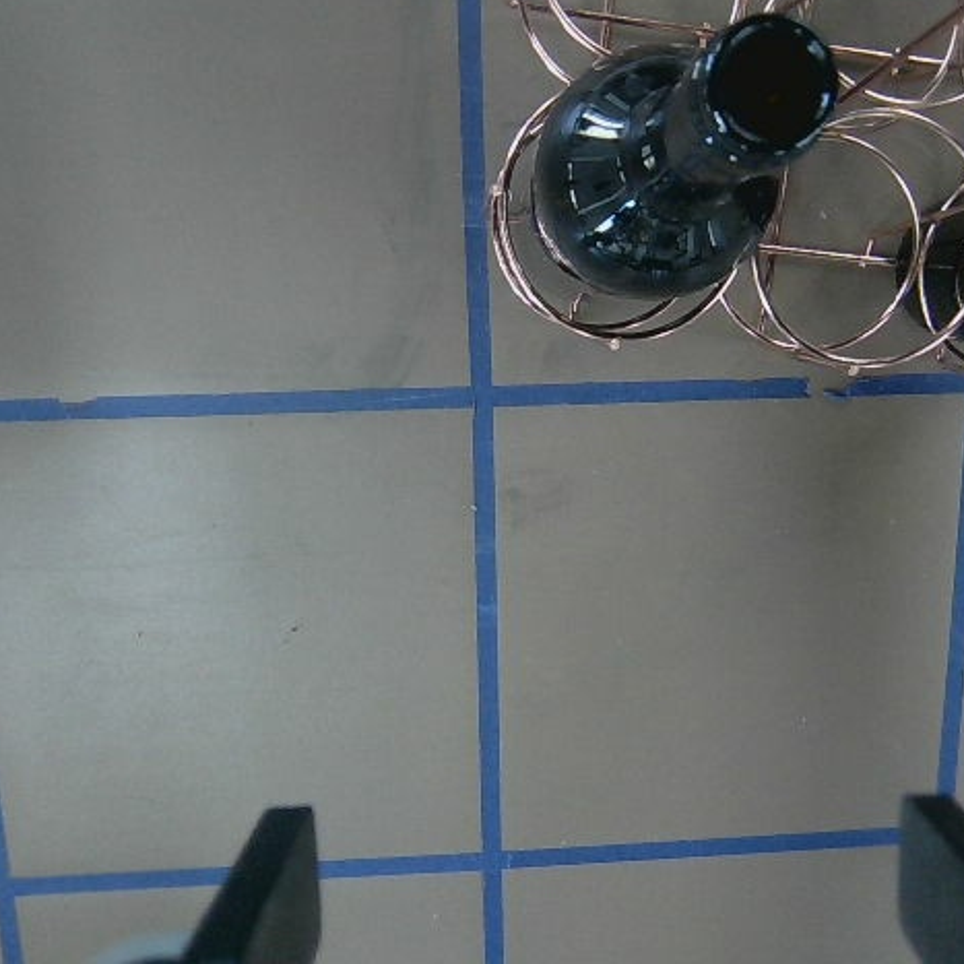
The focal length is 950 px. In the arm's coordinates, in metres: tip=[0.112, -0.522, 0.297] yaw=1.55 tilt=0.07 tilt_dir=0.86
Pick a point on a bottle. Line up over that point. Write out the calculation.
Bottle: at (665, 143)
Where the gripper would land: (521, 504)
Offset right in the image: about 0.026 m
Offset up in the image: about 0.125 m
Image right, in the arm's axes = (cos(yaw), sin(yaw)) = (cos(1.55), sin(1.55)) = (0.021, 1.000)
Image up, in the arm's axes = (-sin(yaw), cos(yaw)) = (-1.000, 0.021)
Move = offset right * image right + offset up * image up = 0.026 * (0.021, 1.000) + 0.125 * (-1.000, 0.021) = (-0.124, 0.029) m
Target = tip + move = (0.112, -0.522) + (-0.124, 0.029) = (-0.012, -0.493) m
Distance to move = sqrt((-0.124)^2 + 0.029^2) = 0.127 m
Lined up already (within 0.02 m)? 0.127 >= 0.02, so no
